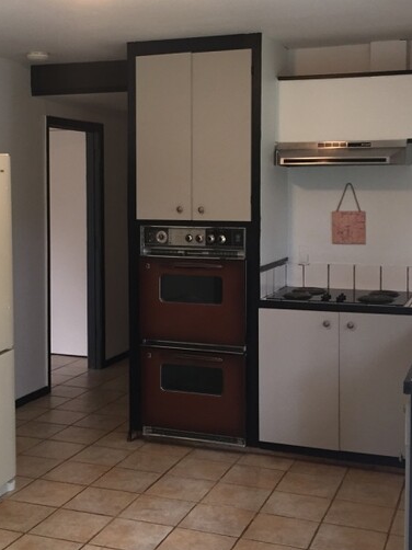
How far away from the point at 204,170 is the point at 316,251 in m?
0.89

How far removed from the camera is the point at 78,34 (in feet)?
13.5

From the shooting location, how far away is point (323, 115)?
170 inches

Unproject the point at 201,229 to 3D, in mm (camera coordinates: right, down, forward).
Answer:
(-27, -250, 4331)

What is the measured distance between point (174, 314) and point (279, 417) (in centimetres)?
80

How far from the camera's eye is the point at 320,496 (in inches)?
152

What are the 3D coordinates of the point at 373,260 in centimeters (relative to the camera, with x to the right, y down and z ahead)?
(95, -9, 458)

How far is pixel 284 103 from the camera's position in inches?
173

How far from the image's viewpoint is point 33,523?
353 centimetres

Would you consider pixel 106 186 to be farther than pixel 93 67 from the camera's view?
Yes

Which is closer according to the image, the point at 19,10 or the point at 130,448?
the point at 19,10

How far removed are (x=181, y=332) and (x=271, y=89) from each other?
1.43m

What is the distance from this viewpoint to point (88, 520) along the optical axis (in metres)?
3.55

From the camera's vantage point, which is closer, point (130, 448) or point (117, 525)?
point (117, 525)

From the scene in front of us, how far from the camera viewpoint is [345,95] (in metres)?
4.25

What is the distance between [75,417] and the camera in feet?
16.6

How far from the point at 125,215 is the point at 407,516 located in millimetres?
4401

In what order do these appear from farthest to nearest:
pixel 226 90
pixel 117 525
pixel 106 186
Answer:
1. pixel 106 186
2. pixel 226 90
3. pixel 117 525

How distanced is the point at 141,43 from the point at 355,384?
216 cm

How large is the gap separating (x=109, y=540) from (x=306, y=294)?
1702mm

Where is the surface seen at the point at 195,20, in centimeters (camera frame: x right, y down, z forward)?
(-5, -124, 380)

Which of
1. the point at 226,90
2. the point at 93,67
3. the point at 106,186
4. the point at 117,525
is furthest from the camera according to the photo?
the point at 106,186

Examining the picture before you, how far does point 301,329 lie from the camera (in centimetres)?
422
